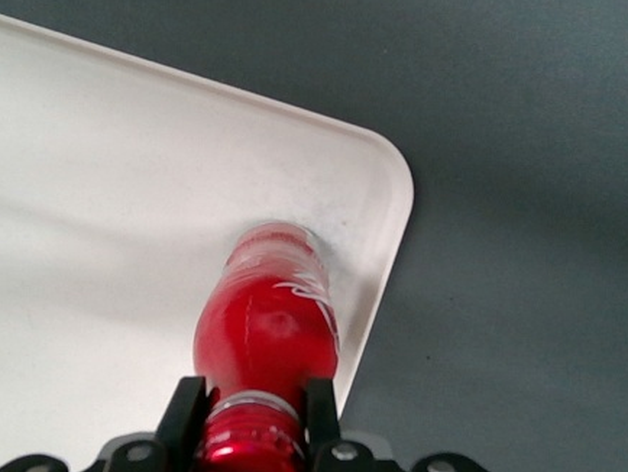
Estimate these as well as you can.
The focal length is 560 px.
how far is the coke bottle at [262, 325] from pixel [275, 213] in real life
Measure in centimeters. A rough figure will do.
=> 14 centimetres
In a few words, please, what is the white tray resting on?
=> A dark grey surface
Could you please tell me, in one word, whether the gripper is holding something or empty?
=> Holding
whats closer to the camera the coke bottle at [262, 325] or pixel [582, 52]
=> The coke bottle at [262, 325]
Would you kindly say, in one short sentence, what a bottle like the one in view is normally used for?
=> It is normally used for holding a drink.
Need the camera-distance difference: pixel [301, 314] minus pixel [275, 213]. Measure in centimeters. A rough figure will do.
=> -13 centimetres
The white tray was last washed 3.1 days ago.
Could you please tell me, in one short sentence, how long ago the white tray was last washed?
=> The white tray was last washed 3.1 days ago.
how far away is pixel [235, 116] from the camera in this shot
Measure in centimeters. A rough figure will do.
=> 30 centimetres
